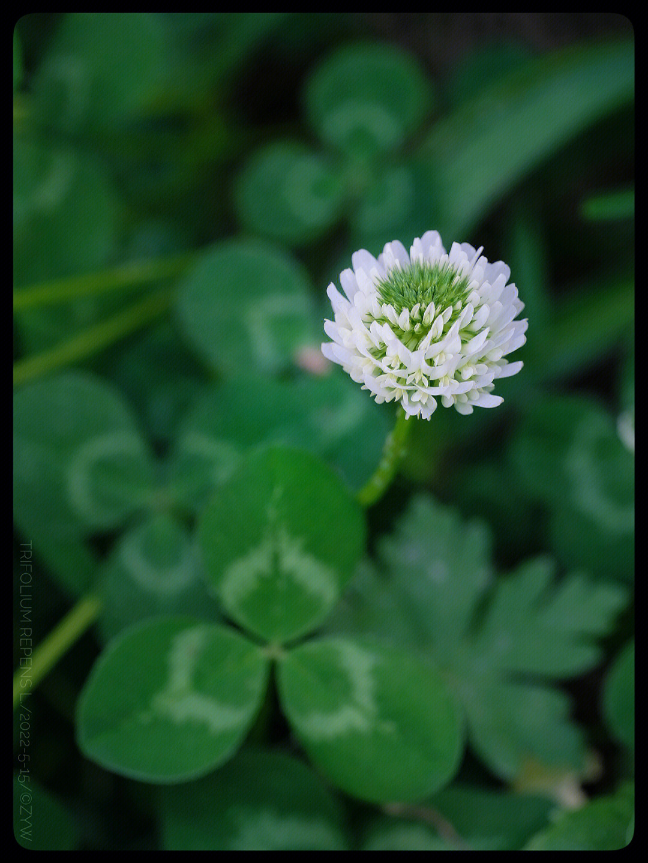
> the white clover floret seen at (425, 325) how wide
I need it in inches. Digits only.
0.7
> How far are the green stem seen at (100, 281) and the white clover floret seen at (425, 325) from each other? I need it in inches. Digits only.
2.4
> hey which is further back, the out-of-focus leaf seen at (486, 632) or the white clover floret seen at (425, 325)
out-of-focus leaf
